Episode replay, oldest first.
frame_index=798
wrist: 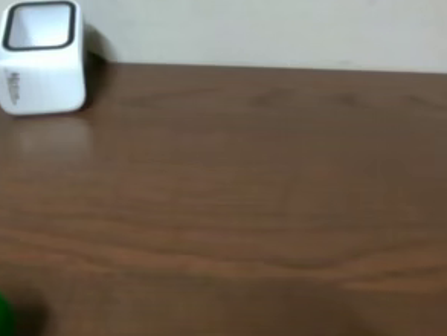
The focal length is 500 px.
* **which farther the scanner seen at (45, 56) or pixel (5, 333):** the scanner seen at (45, 56)
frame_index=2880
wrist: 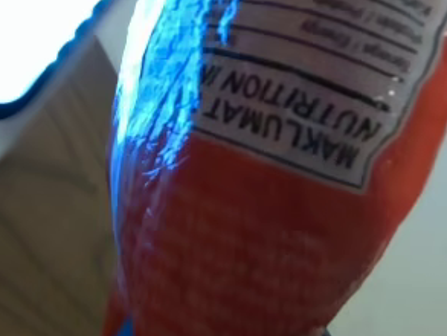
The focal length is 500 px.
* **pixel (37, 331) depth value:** 12.1 in
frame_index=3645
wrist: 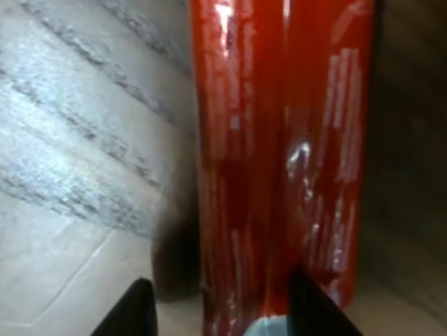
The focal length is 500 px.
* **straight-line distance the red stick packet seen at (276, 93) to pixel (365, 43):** 0.6 in
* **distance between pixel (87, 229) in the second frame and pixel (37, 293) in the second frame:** 2.2 in
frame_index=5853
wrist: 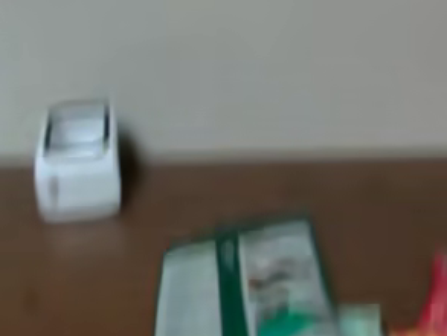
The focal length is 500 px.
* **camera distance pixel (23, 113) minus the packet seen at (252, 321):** 12.1 in
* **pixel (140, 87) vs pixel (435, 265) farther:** pixel (140, 87)
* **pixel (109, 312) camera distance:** 15.8 in
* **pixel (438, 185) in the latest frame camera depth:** 21.4 in
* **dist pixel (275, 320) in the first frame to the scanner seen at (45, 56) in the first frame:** 13.1 in
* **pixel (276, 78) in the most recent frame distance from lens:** 23.3 in
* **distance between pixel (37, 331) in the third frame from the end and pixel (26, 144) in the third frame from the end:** 4.8 in
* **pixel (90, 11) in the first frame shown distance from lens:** 22.9 in
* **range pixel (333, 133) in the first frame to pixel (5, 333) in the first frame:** 12.9 in
